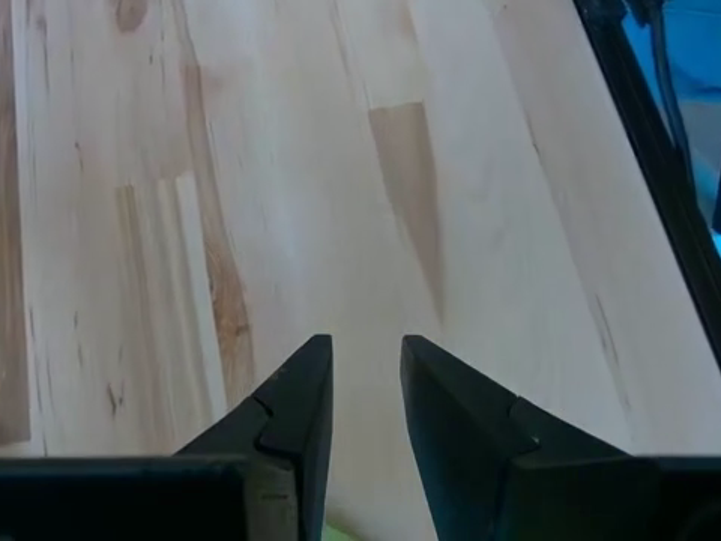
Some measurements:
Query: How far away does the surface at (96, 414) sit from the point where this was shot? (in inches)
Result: 8.1 in
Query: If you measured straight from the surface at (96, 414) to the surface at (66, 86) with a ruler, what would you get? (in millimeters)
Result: 170 mm
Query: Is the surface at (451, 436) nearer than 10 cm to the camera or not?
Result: Yes
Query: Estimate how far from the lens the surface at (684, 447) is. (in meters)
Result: 0.223 m
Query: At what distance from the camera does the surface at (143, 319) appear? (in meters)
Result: 0.218 m
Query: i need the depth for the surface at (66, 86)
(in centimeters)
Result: 24.6 cm
